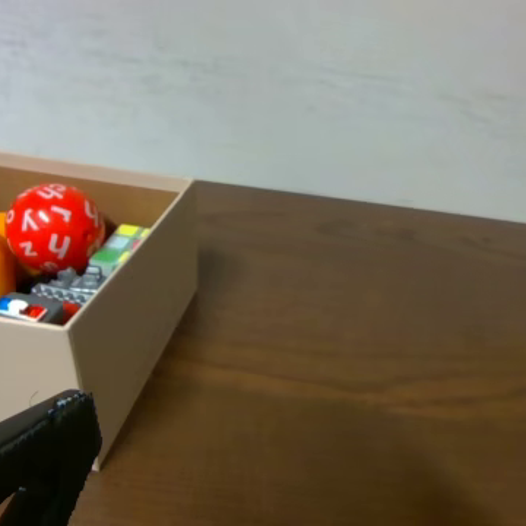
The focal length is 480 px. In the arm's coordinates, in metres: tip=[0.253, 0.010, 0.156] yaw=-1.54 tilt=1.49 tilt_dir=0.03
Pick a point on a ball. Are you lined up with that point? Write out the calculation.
Ball: at (54, 225)
Where the gripper would land if it went straight down: below the image
Offset right in the image: about -0.171 m
Offset up in the image: about 0.217 m
Image right, in the arm's axes = (cos(yaw), sin(yaw)) = (cos(-1.54), sin(-1.54)) = (0.031, -1.000)
Image up, in the arm's axes = (-sin(yaw), cos(yaw)) = (1.000, 0.031)
Move = offset right * image right + offset up * image up = -0.171 * (0.031, -1.000) + 0.217 * (1.000, 0.031) = (0.212, 0.178) m
Goal = tip + move = (0.253, 0.010) + (0.212, 0.178) = (0.465, 0.188) m
Distance to move = sqrt(0.212^2 + 0.178^2) = 0.277 m
Lined up (within 0.02 m)? 0.277 >= 0.02, so no
